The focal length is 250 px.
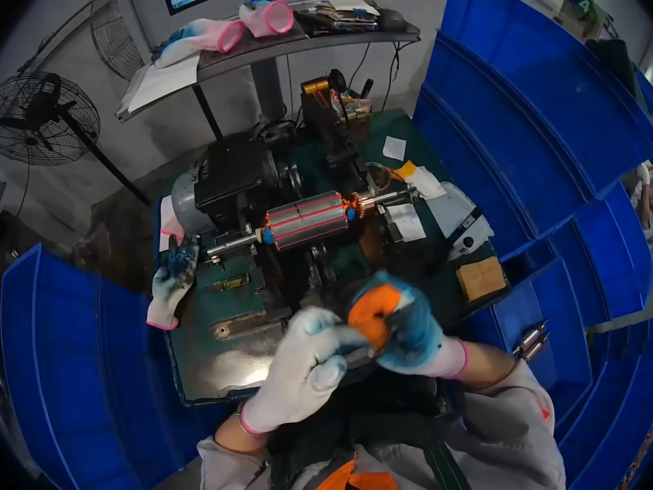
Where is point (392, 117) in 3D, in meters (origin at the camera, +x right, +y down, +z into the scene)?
(0.175, -0.345, 0.600)

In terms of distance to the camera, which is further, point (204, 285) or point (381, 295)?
point (204, 285)

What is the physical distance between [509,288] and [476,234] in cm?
13.6

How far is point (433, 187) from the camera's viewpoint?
0.48 meters

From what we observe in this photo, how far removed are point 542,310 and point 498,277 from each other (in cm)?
45.0

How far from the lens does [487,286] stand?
0.41 meters

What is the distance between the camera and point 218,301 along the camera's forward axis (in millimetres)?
406

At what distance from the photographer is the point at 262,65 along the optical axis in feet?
1.46

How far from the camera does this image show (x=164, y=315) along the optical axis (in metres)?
0.39

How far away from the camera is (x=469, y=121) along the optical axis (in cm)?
42.4

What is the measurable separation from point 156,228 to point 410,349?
1.855 ft

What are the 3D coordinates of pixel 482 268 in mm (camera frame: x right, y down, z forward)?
(304, 47, 423)

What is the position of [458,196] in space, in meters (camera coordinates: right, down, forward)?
(0.277, -0.101, 0.473)

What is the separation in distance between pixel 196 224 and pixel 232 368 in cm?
26.1

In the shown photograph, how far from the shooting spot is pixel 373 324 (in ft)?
0.61

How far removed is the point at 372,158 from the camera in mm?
533

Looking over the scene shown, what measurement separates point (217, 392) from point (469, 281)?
20.26 inches

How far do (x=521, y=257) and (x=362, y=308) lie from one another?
105.3 cm

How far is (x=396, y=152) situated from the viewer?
54.1 cm

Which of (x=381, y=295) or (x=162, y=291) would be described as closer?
(x=381, y=295)
